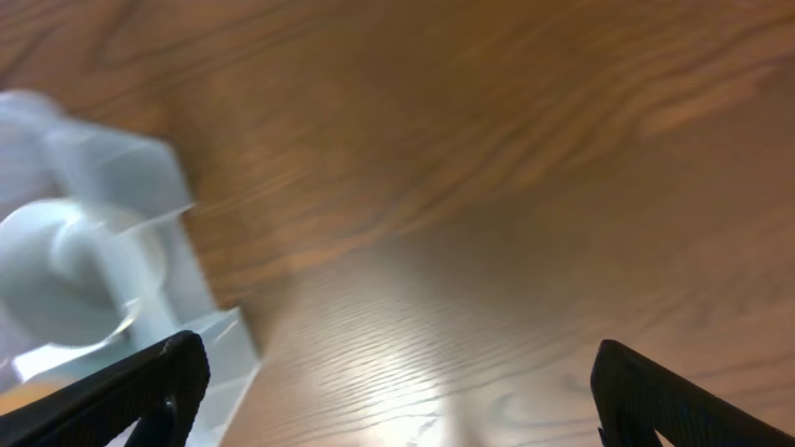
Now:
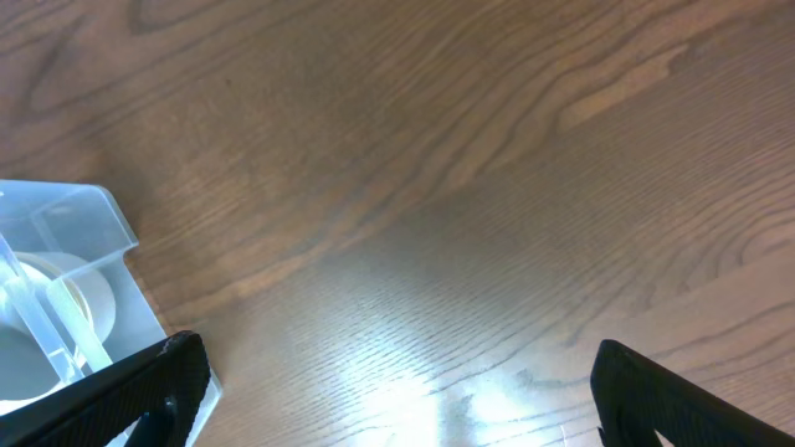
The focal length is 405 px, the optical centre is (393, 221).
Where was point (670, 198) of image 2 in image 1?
[741, 218]
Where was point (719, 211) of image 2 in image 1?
[791, 238]
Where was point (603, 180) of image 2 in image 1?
[674, 193]
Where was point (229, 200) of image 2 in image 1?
[292, 172]
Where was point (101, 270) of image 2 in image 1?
[158, 228]
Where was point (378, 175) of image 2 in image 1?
[446, 163]
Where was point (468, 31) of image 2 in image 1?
[558, 26]
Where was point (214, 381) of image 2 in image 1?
[252, 354]
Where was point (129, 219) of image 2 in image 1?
[189, 180]
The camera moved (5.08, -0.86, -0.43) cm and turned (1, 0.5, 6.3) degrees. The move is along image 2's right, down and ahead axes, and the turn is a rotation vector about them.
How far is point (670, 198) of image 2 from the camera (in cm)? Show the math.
In image 1: (741, 218)
Lens distortion: small
Corrected for the turn = (741, 218) rotated by (-1, -0.5, -6.3) degrees = (733, 187)
Disparity in x = 733 - 670 = 63 px
Pixels from centre = 733 - 393 = 340 px
Depth = (focal length * move right - pixels from centre * move ahead) / disparity = (405 * 5.08 - 340 * (-0.43)) / 63 = (2057.4 - (-146.2)) / 63 = 2203.6 / 63 = 35.0 cm
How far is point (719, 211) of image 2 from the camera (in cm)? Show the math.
In image 1: (791, 238)
Lens distortion: small
Corrected for the turn = (791, 238) rotated by (-1, -0.5, -6.3) degrees = (784, 202)
Disparity in x = 784 - 719 = 65 px
Pixels from centre = 784 - 393 = 391 px
Depth = (focal length * move right - pixels from centre * move ahead) / disparity = (405 * 5.08 - 391 * (-0.43)) / 65 = (2057.4 - (-168.13)) / 65 = 2225.53 / 65 = 34.2 cm
